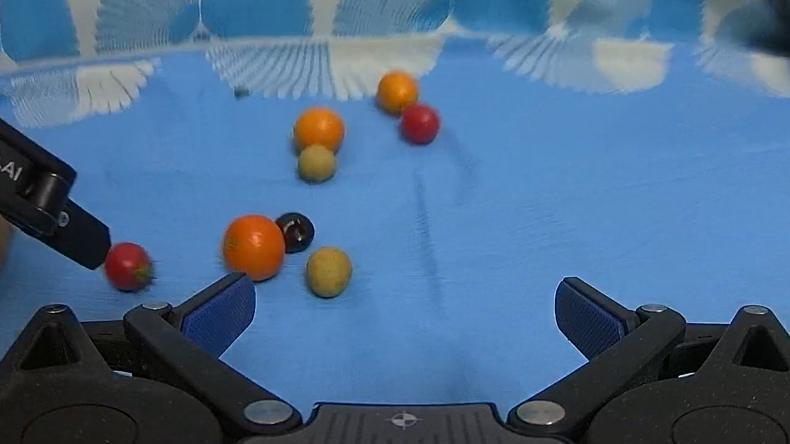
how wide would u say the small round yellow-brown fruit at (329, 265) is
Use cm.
About 2.5 cm, judging by the image.
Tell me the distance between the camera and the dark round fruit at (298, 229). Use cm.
Approximately 27.1 cm.
